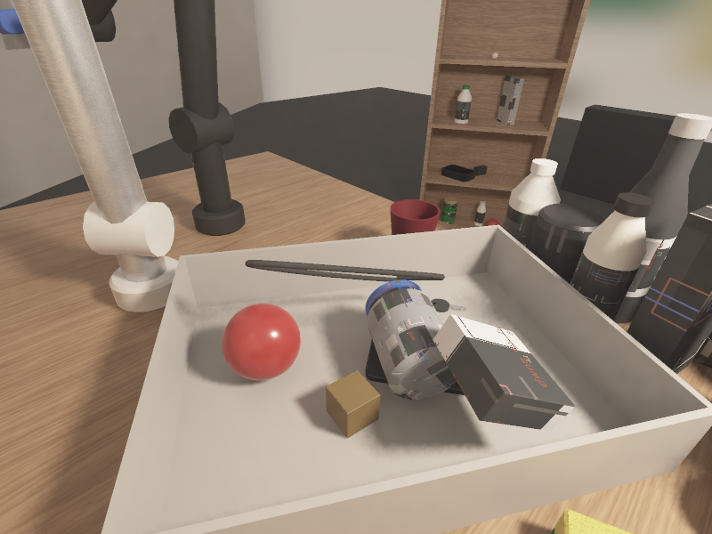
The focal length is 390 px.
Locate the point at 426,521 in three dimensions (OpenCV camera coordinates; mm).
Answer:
(47, 170, 260)

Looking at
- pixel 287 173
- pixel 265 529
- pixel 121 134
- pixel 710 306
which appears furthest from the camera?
pixel 287 173

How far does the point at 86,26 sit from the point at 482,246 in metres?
0.481

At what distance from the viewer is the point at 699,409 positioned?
0.276 metres

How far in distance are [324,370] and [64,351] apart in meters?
0.281

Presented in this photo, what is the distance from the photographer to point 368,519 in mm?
239

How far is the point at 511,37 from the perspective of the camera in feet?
5.425

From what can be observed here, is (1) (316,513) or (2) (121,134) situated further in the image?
(2) (121,134)

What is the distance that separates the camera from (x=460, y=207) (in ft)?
6.884

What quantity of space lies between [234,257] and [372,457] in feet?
0.861

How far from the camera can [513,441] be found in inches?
13.07

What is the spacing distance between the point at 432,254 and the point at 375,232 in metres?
0.163

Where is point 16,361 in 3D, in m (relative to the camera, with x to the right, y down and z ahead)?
(-0.351, 0.098, 0.403)

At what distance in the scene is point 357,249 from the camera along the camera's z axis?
1.585 ft

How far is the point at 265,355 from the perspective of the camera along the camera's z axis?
344 millimetres

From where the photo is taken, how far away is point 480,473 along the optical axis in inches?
9.46

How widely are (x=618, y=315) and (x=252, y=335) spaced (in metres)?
0.421

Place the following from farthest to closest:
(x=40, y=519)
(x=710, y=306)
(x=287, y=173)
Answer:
(x=287, y=173) → (x=710, y=306) → (x=40, y=519)

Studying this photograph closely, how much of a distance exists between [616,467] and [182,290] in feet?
1.348

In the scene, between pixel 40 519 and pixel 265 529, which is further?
pixel 40 519

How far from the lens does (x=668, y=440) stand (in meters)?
0.280

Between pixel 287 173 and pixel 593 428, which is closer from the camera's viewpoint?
pixel 593 428

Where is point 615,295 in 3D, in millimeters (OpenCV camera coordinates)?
(268, 29, 403)
